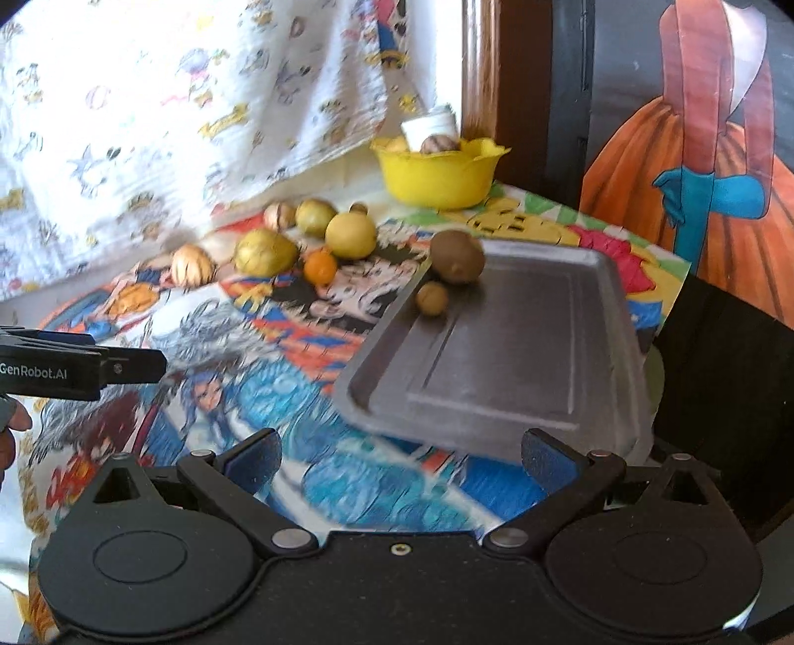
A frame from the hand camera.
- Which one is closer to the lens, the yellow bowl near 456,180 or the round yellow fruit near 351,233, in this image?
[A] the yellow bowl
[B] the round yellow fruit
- [B] the round yellow fruit
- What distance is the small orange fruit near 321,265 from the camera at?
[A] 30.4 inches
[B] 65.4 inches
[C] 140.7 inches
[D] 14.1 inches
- [D] 14.1 inches
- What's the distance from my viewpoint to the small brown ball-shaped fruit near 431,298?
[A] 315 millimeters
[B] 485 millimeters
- [A] 315 millimeters
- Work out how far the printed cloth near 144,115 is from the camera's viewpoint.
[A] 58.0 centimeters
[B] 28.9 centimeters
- [B] 28.9 centimeters
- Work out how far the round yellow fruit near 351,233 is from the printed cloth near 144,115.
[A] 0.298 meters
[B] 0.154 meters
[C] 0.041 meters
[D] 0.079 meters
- [A] 0.298 meters
